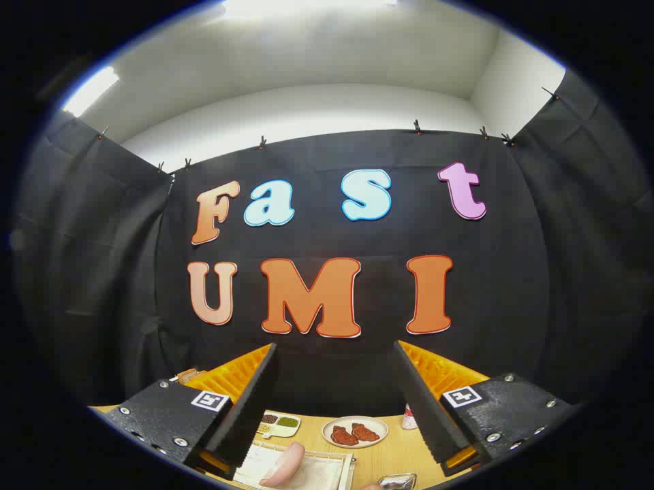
depth at the surface at <383, 272> = 690 mm
the surface at <182, 222> minus the surface at <292, 369> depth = 292 mm
nearest pick (the surface at <182, 135>, the surface at <346, 305>) = The surface at <346, 305>
the surface at <298, 207> distance from viewpoint = 827 mm
the surface at <237, 107> depth from viewpoint = 1263 mm
the surface at <237, 107> to the surface at <298, 207> straight line = 1253 mm
the surface at <383, 272> → the surface at <182, 135> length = 1832 mm
